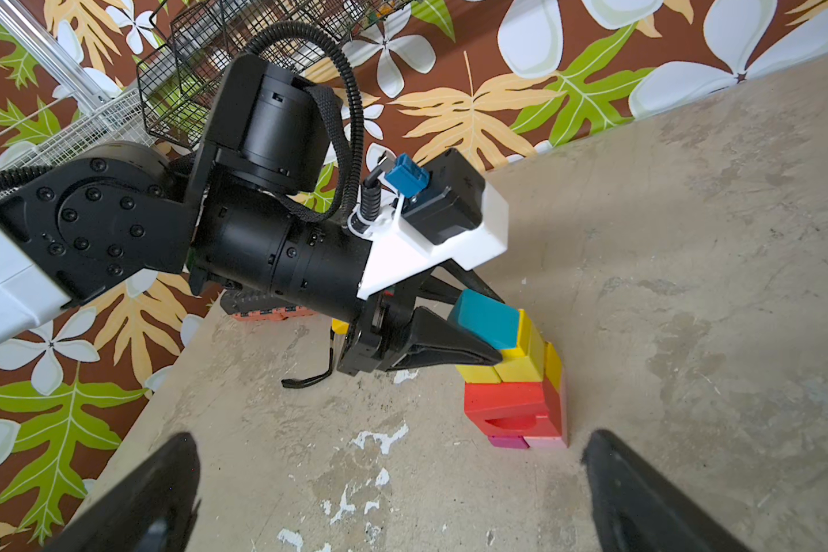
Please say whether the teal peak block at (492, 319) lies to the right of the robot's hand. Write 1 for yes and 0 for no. 1
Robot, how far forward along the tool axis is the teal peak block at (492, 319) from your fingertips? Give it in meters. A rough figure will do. 0.15 m
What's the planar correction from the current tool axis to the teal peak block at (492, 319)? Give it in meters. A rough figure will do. right 0.07 m and down 0.08 m
